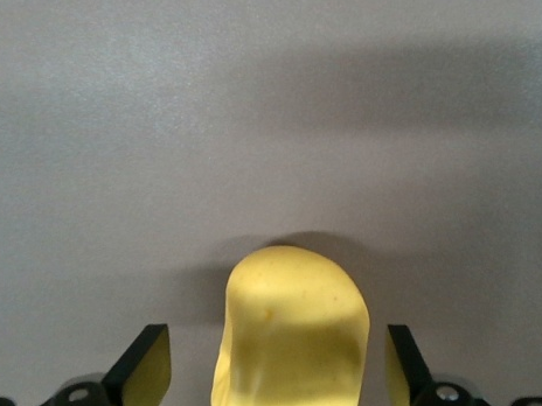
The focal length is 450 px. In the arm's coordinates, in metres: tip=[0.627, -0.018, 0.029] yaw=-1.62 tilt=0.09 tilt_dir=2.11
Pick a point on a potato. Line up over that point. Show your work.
Potato: at (290, 361)
Spot straight below the gripper: (277, 361)
Error right in the image ≈ 0.006 m
Error up in the image ≈ 0.005 m
Image right, in the arm's axes = (cos(yaw), sin(yaw)) = (cos(-1.62), sin(-1.62)) = (-0.049, -0.999)
Image up, in the arm's axes = (-sin(yaw), cos(yaw)) = (0.999, -0.049)
Move = error right × image right + error up × image up = 0.006 × (-0.049, -0.999) + 0.005 × (0.999, -0.049) = (0.005, -0.006) m
Goal = tip + move = (0.627, -0.018) + (0.005, -0.006) = (0.632, -0.024) m
Distance to move = √(0.005² + (-0.006)²) = 0.008 m
Already lined up (within 0.02 m)? 0.008 < 0.02, so yes
